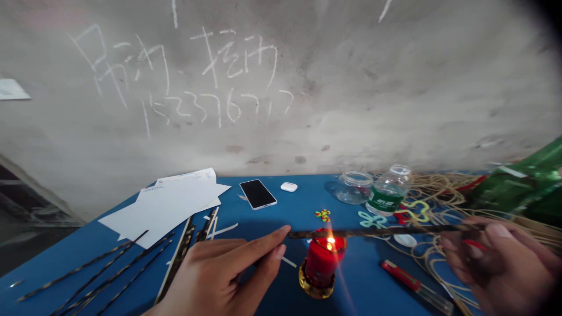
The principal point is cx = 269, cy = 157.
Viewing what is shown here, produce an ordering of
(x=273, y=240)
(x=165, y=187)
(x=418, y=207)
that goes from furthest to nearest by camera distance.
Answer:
(x=165, y=187) > (x=418, y=207) > (x=273, y=240)

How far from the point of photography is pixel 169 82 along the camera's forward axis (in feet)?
1.409

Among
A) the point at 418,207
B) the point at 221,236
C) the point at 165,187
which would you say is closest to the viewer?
the point at 221,236

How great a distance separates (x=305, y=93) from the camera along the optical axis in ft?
1.450

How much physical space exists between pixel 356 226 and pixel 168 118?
723 mm

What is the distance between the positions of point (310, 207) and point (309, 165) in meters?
0.258

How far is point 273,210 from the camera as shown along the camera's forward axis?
38.6 centimetres

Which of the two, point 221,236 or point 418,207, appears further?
point 418,207

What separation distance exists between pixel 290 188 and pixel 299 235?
325 millimetres

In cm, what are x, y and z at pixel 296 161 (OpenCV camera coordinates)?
(11.7, 2.0, 58.9)

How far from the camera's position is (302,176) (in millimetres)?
592

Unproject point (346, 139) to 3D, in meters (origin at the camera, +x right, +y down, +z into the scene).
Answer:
(0.298, -0.095, 0.528)

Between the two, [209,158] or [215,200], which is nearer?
[215,200]

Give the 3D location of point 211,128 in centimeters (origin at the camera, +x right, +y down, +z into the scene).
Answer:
(-21.7, -14.6, 51.3)

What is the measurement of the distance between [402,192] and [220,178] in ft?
1.953

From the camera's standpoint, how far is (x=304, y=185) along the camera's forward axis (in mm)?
503

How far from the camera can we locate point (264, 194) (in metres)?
0.452

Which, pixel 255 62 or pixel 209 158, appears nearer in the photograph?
pixel 255 62

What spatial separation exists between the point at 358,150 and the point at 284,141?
30.2cm

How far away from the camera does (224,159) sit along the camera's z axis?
0.583 metres

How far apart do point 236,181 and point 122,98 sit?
535 millimetres

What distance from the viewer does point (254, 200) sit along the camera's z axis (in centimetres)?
42.8

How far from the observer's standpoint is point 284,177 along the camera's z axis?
1.931 feet
